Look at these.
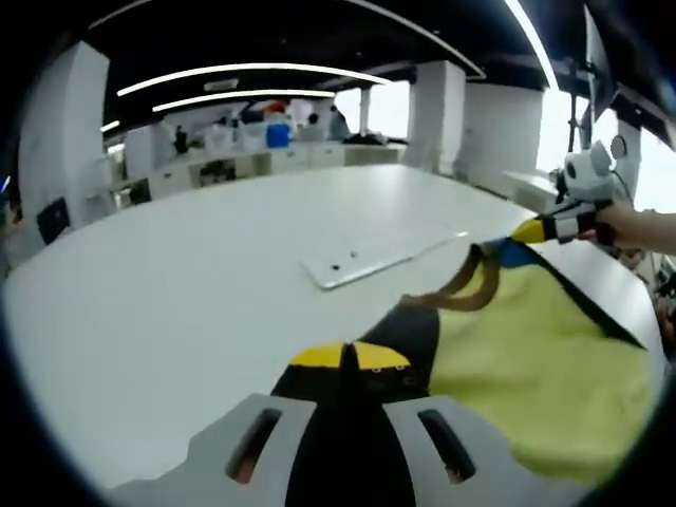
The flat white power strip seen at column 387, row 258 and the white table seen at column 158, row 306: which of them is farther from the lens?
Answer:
flat white power strip
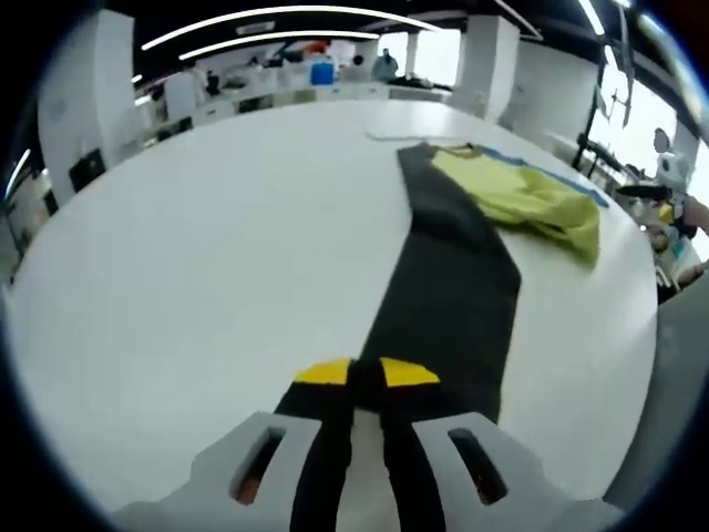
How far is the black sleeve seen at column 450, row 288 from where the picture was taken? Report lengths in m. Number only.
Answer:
0.161
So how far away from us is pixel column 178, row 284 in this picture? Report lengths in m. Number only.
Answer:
0.155
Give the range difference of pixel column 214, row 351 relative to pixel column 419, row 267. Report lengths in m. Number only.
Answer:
-0.054
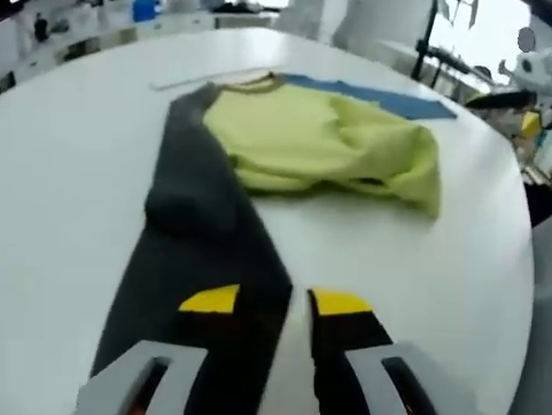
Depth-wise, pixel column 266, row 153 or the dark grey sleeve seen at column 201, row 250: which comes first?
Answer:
dark grey sleeve seen at column 201, row 250
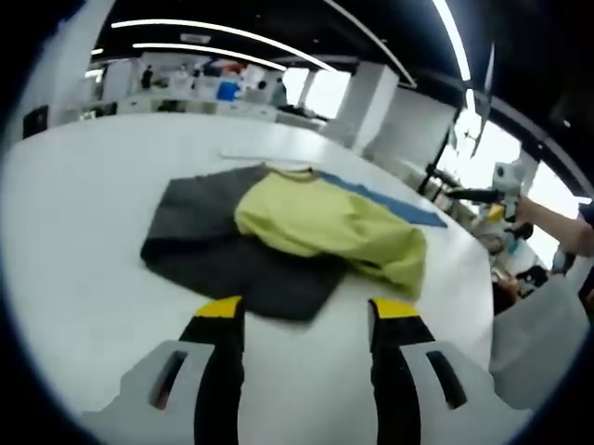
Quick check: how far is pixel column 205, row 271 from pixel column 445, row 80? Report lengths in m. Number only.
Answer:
4.833
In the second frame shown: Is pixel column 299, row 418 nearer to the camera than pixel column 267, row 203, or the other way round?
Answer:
pixel column 299, row 418
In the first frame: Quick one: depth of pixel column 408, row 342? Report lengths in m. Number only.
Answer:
0.143
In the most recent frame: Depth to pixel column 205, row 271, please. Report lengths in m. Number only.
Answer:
0.146
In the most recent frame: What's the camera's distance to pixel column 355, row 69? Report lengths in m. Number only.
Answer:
4.012
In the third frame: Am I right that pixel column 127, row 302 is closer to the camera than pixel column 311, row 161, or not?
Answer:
Yes
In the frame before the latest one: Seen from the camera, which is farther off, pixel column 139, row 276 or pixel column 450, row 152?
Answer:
pixel column 450, row 152
